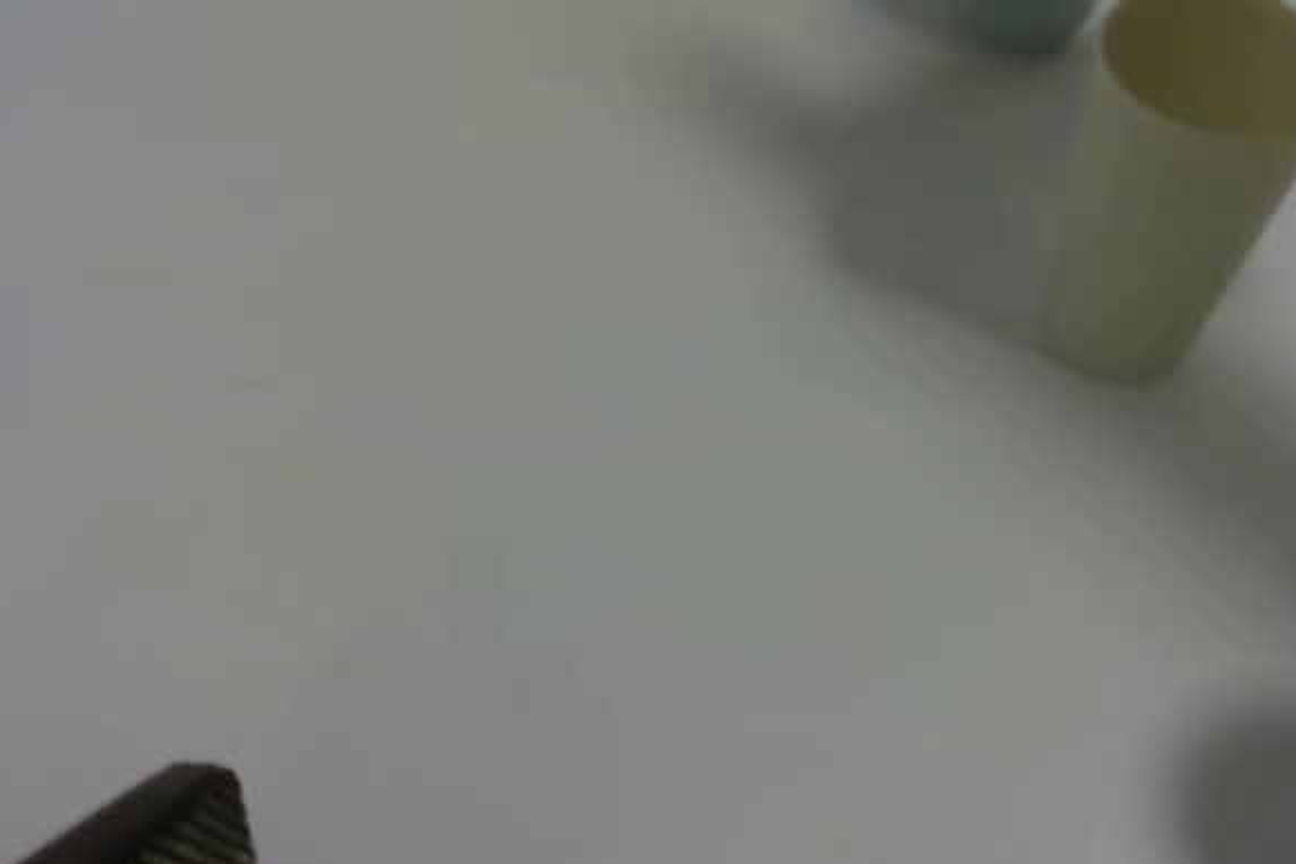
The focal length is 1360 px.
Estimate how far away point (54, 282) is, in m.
0.415
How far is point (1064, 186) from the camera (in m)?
0.464
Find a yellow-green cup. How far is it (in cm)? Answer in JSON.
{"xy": [1189, 188], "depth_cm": 33.3}
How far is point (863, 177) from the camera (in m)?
0.463
